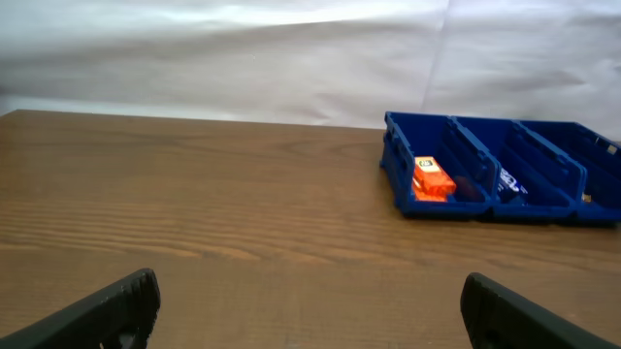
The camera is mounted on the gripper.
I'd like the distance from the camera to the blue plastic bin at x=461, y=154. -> 417 mm.
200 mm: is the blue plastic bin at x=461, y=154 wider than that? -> Nope.
